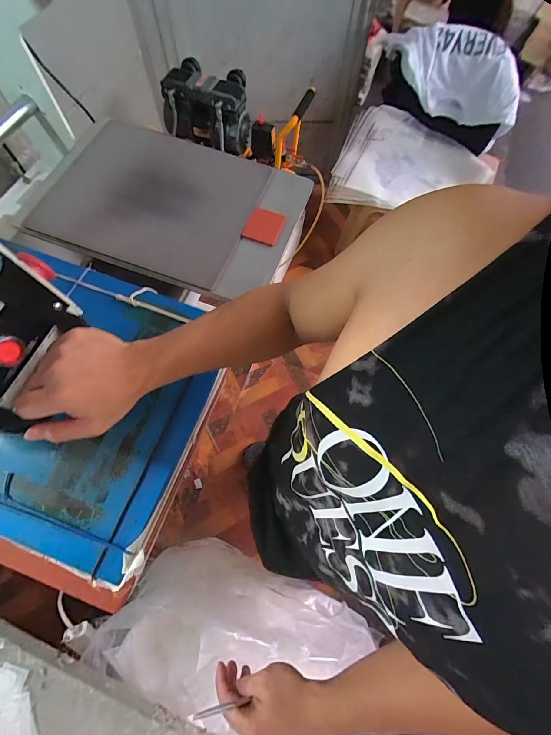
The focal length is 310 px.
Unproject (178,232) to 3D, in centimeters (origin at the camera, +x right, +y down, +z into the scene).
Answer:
(-24.7, -34.4, 79.5)

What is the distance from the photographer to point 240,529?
1245 millimetres

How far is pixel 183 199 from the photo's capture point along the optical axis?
784 millimetres

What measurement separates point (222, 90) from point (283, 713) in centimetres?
142.0

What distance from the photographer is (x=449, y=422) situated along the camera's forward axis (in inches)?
7.34

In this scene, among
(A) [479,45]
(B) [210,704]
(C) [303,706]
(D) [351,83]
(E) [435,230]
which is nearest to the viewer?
(E) [435,230]

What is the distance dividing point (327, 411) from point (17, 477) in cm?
44.8

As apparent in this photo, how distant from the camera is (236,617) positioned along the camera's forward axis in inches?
25.58

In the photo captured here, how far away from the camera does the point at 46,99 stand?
2.396 feet

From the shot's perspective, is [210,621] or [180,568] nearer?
[210,621]

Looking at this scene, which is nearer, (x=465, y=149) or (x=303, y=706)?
(x=303, y=706)

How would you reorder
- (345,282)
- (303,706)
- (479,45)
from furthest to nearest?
1. (479,45)
2. (303,706)
3. (345,282)

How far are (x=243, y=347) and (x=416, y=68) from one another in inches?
62.81

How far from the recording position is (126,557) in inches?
15.76

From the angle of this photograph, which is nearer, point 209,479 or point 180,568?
point 180,568

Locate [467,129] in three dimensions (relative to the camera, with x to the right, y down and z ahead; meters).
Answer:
(0.836, -1.032, 1.353)

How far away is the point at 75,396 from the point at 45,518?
243mm

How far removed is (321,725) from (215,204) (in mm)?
967

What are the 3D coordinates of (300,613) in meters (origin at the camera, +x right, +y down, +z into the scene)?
(0.056, 0.564, 0.713)

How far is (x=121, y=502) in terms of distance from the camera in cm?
43.0

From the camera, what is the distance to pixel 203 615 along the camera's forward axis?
0.626 meters

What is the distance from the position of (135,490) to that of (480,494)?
423 millimetres

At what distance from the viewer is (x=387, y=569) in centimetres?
24.2
